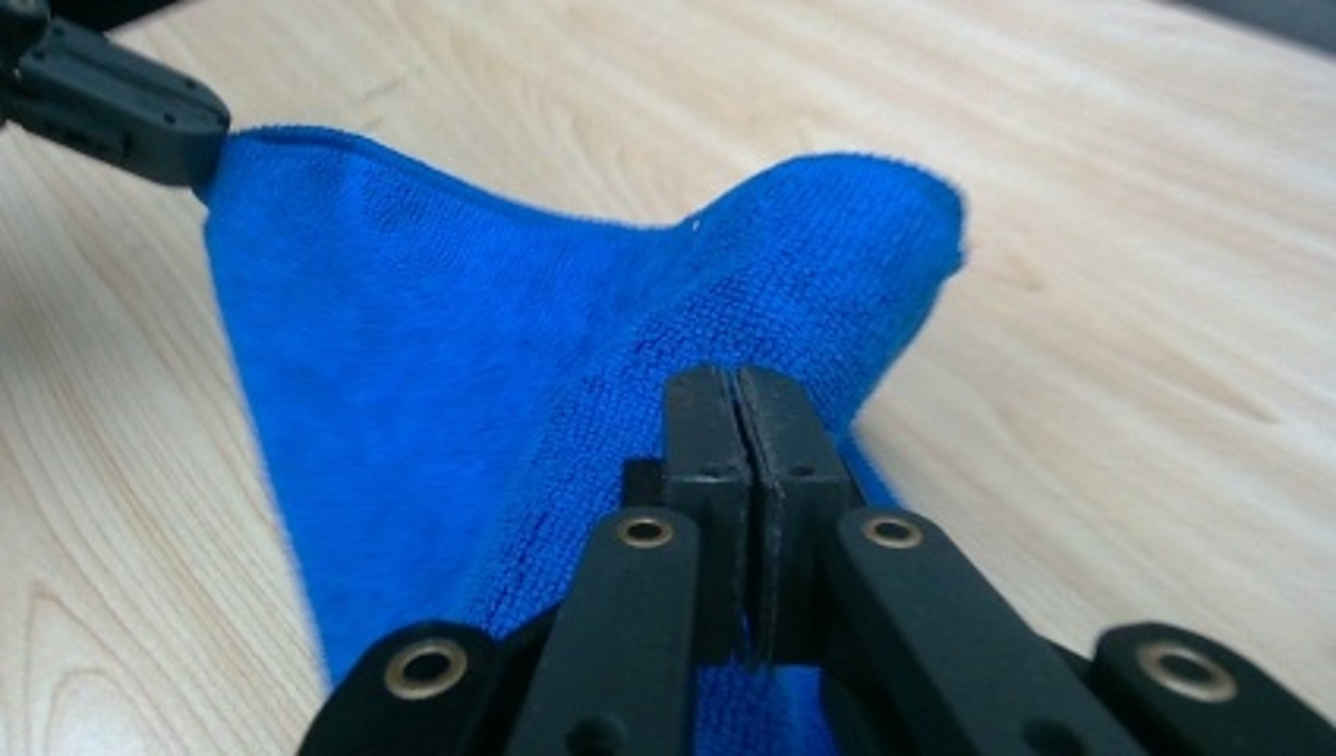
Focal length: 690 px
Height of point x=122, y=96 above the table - 8.5 centimeters
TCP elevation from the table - 8.3 centimeters
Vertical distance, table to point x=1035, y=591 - 0.0 centimeters
